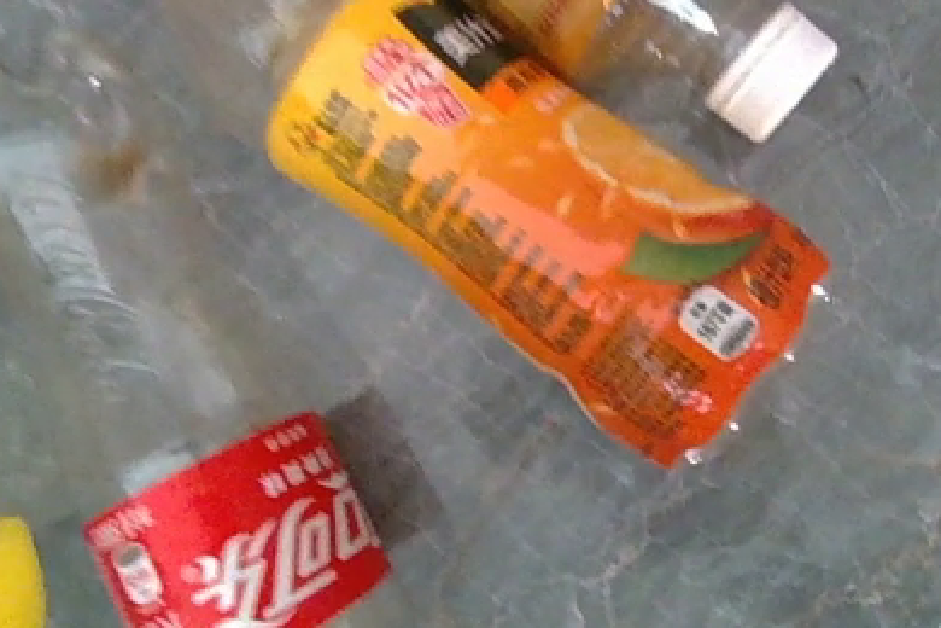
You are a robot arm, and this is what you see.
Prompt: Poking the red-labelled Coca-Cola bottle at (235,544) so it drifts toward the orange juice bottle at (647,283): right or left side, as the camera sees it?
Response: left

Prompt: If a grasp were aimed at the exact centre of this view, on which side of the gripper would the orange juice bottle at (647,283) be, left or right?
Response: right

